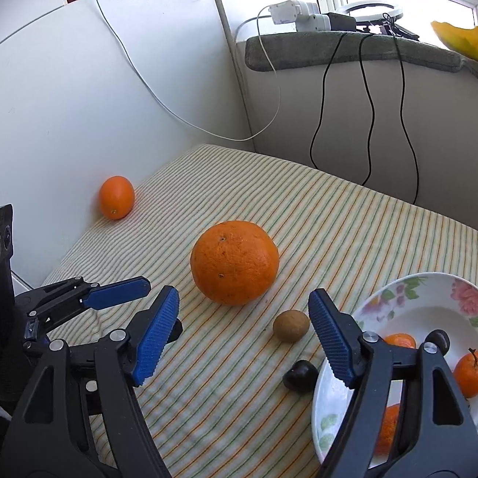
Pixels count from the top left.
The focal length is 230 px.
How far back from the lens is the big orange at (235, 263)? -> 15.8 cm from the camera.
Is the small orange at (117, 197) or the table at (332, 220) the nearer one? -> The table, by the look of it.
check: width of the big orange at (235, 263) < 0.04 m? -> no
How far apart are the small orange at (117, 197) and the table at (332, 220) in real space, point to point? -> Close to 29.7 cm.
